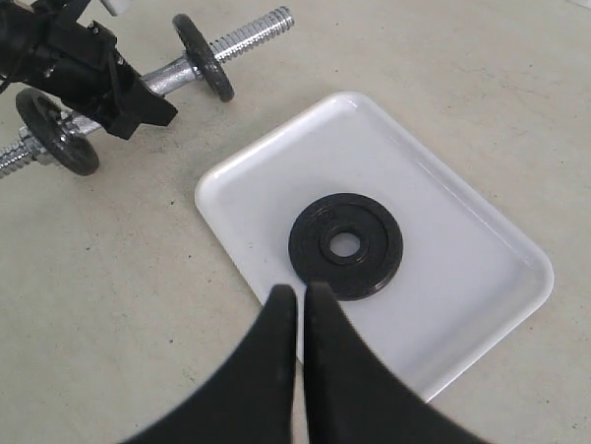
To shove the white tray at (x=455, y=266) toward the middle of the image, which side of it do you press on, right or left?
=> Right.
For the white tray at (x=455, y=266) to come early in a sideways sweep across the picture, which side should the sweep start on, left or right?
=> Right.
